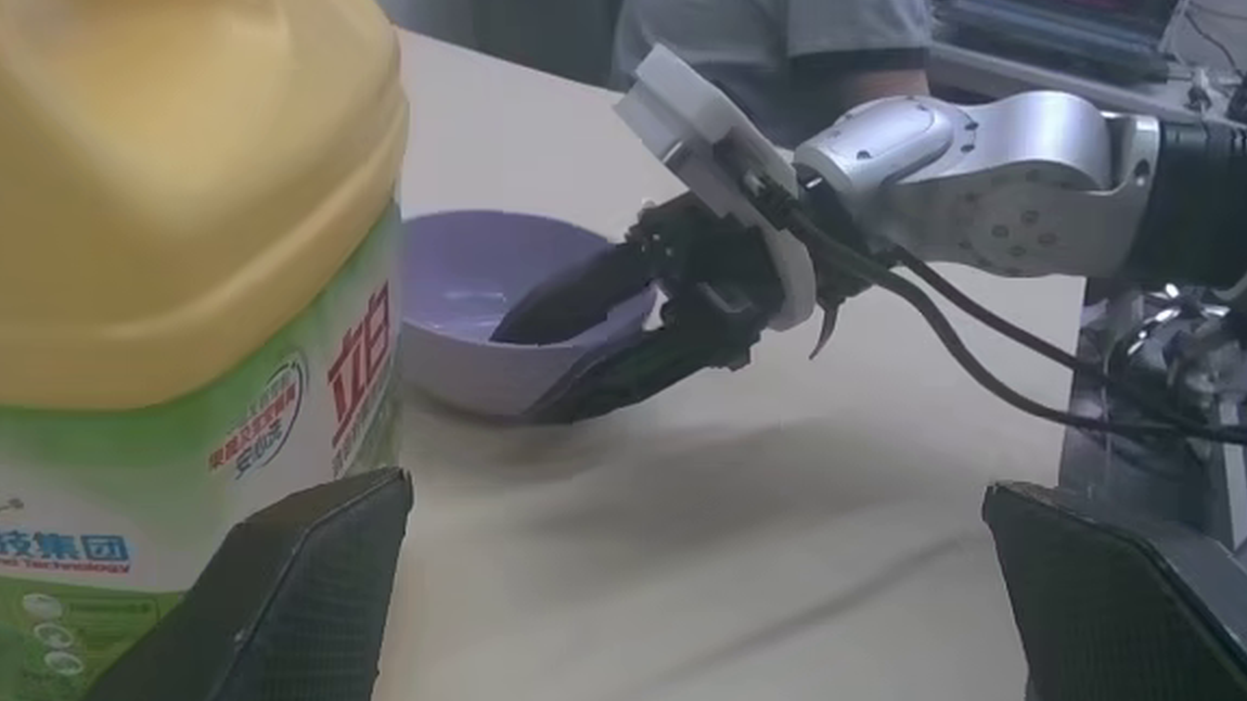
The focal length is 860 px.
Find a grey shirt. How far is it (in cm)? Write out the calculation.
Position in the image: (744, 5)
Edges: (616, 37), (929, 37)
Apparent size = 929 - 616 = 313 px
Actual size ≈ 32.6 cm
Depth = focal length · actual size / apparent size = 860 · 32.6 / 313 = 89.6 cm
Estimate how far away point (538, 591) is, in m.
0.302
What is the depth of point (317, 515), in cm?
7.8
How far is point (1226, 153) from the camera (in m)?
0.293
